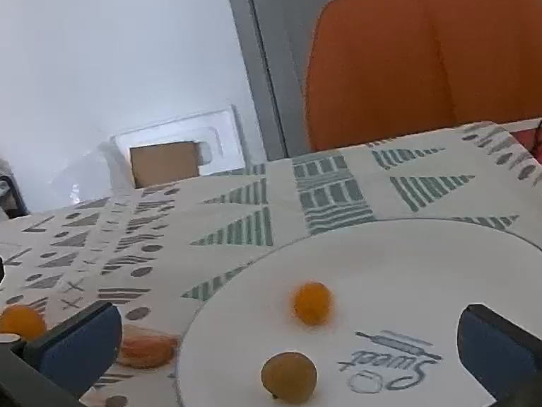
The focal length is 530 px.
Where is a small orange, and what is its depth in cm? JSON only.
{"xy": [312, 301], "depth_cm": 30.5}
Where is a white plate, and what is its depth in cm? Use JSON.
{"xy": [395, 385], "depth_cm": 25.5}
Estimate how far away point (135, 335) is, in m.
0.328
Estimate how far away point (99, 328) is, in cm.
11.6
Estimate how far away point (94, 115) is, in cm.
183.4
